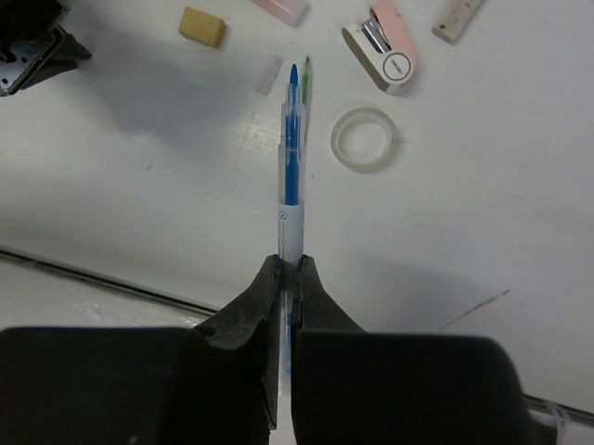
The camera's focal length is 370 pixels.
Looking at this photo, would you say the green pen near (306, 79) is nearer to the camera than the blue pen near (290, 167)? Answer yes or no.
No.
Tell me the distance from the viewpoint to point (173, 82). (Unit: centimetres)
~31.2 cm.
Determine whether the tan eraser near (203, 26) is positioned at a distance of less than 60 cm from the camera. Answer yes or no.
Yes.
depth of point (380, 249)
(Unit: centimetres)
~31.2 cm.
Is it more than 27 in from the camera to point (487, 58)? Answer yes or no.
No.
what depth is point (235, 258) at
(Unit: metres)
~0.324 m.
